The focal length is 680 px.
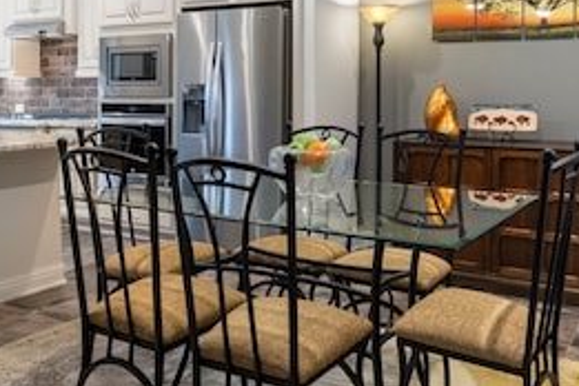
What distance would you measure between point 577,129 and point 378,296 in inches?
96.6

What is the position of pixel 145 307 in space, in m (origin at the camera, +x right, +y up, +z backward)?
(-0.46, -0.35, -2.27)

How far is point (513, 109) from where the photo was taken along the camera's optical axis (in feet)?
13.7

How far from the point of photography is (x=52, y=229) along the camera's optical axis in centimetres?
411

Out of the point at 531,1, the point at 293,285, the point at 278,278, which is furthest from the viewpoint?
the point at 531,1

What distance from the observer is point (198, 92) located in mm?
4743

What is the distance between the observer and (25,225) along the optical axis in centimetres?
395

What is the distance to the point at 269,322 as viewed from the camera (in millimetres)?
2086

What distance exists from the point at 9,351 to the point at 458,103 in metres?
2.98

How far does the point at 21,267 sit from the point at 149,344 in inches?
80.7

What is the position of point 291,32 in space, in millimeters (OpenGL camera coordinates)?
(15, 1060, -4366)

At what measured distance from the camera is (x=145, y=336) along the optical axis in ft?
7.30

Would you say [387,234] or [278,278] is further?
[278,278]

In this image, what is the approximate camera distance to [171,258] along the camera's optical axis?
2.82 meters

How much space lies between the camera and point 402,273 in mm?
2699

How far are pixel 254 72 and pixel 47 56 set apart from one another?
301cm

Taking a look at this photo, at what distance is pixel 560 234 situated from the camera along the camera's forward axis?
6.84 ft

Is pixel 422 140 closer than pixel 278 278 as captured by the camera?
No

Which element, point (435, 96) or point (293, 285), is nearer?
point (293, 285)

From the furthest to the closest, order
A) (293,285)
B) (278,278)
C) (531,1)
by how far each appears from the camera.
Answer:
(531,1)
(278,278)
(293,285)

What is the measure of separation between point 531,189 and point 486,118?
577 millimetres

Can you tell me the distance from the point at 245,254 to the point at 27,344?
171 centimetres

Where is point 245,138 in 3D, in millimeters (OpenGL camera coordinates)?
(-292, 376, -4529)
